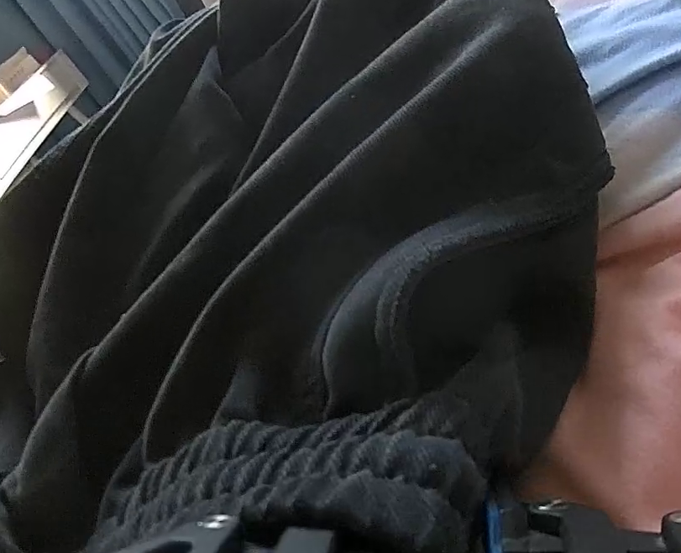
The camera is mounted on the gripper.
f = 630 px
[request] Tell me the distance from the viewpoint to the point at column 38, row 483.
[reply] 22.2 centimetres
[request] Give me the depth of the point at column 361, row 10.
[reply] 38.0 centimetres
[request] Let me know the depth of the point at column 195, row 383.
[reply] 21.7 centimetres
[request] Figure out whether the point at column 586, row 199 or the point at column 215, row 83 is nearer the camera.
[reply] The point at column 586, row 199
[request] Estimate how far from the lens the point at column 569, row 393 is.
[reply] 14.8 centimetres
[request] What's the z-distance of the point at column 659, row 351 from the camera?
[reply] 16.2 centimetres
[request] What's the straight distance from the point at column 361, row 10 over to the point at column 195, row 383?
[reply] 27.1 centimetres
